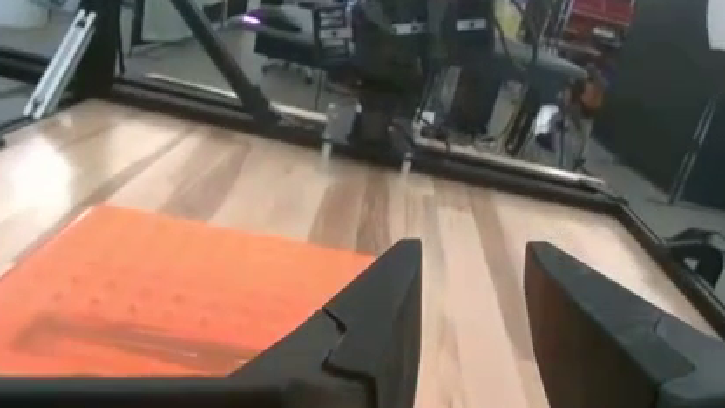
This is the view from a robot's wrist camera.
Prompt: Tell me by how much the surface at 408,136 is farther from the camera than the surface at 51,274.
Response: 454mm.

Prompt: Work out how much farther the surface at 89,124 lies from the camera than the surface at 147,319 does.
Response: 386mm.

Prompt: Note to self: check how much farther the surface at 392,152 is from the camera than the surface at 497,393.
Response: 371mm.

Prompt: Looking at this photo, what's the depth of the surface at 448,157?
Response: 796mm.

